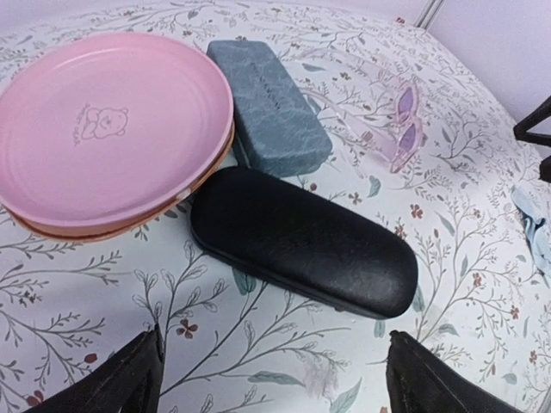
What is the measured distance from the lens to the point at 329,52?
37.4cm

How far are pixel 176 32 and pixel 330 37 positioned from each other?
23.5cm

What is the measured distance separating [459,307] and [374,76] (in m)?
0.317

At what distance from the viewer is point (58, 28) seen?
276 millimetres

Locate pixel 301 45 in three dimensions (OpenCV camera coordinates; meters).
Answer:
(0.040, -0.217, 0.366)

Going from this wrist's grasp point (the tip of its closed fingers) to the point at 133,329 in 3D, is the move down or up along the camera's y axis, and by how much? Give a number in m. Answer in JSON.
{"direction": "down", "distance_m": 0.023}

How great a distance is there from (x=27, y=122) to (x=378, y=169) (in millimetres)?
316

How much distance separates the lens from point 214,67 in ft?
0.729

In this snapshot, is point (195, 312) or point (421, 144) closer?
point (195, 312)

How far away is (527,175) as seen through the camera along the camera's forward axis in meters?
0.390

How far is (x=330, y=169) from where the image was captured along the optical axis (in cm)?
25.3

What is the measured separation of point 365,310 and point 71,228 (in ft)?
0.593

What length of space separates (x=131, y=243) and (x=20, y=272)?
85 millimetres

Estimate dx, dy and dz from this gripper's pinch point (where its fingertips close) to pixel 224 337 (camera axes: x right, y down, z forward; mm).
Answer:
(-29, 29, 68)

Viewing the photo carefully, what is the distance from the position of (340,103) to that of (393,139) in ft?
0.234

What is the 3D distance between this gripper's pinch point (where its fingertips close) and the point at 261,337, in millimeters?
80

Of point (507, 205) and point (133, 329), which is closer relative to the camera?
point (133, 329)

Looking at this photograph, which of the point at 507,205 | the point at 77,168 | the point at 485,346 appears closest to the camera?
the point at 77,168

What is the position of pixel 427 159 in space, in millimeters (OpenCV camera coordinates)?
(178, -49, 305)

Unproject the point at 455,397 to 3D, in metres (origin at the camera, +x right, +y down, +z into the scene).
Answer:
(0.044, 0.047, 0.051)

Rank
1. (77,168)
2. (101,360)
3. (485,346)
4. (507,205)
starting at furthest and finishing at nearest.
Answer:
(507,205) → (485,346) → (77,168) → (101,360)

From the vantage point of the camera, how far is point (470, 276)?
234mm

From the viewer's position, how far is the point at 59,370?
121 millimetres

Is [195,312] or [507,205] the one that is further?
[507,205]

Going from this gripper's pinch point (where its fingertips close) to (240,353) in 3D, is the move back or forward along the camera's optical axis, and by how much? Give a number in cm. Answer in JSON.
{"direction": "forward", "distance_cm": 6.5}

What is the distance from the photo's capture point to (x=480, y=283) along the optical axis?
233 millimetres

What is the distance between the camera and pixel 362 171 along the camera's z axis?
263 millimetres
